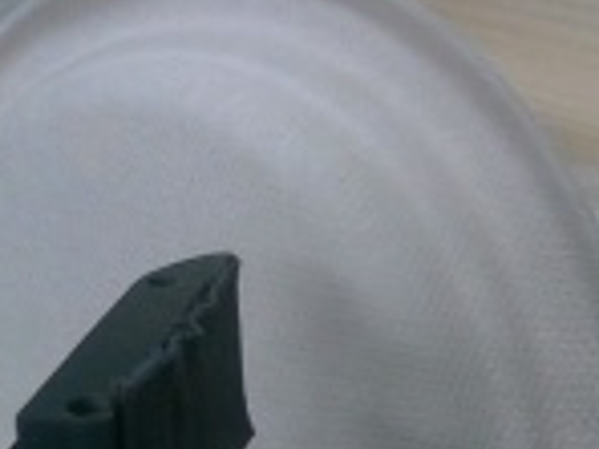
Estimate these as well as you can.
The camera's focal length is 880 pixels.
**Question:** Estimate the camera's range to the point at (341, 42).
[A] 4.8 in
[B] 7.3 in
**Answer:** A

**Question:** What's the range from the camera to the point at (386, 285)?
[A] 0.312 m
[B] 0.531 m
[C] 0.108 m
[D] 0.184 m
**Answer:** C

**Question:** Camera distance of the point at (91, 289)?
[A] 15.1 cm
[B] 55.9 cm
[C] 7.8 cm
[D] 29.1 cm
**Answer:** A

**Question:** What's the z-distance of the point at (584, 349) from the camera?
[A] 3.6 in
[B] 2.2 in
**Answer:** A

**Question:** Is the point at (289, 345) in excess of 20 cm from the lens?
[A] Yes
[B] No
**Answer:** B

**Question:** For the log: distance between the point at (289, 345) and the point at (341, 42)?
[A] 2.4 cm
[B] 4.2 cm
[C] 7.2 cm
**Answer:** B

